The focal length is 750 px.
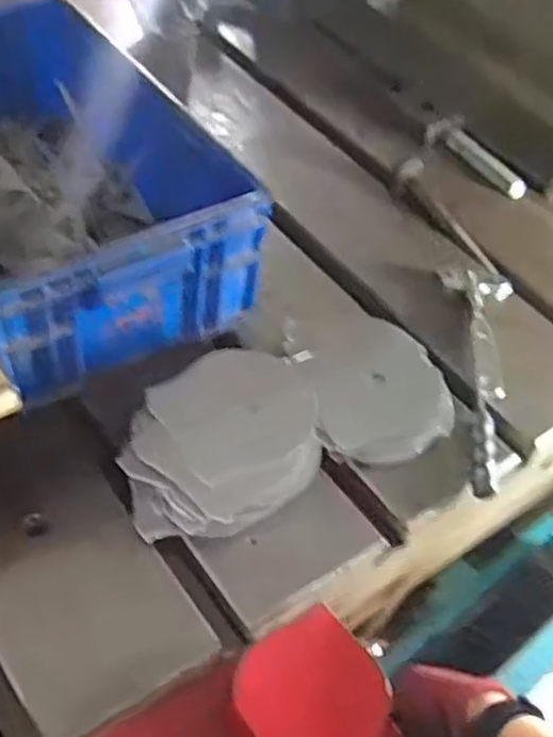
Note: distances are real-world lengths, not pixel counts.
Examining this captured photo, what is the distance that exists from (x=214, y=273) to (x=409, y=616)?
1.187 m

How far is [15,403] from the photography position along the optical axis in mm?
648

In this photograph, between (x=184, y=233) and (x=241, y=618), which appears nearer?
(x=241, y=618)

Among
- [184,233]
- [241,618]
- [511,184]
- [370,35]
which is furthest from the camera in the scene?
[370,35]

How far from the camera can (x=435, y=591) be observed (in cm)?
174.6

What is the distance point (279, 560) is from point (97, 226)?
1.587ft

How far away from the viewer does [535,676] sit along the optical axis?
878 mm

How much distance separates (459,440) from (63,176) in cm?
59.8

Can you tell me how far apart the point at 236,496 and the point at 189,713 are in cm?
19.5

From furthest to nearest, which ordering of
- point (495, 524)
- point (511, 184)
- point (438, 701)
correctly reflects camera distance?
point (511, 184)
point (495, 524)
point (438, 701)

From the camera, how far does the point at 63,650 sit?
24.13 inches

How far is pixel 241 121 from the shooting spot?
121.1 cm

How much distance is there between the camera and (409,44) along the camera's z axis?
1.406 meters

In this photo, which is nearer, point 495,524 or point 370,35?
point 495,524

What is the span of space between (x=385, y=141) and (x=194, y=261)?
54.3 cm

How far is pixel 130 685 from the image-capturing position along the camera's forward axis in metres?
0.622

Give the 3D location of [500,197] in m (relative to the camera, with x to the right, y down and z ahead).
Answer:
(0.316, -0.237, 1.130)

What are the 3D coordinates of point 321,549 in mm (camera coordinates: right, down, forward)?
(43, 182, 732)

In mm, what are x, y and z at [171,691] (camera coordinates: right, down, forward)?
(-94, 288, 628)

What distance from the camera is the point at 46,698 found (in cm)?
59.2

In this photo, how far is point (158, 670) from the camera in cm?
63.5

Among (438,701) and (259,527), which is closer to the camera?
(438,701)

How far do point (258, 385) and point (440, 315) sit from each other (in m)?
0.402
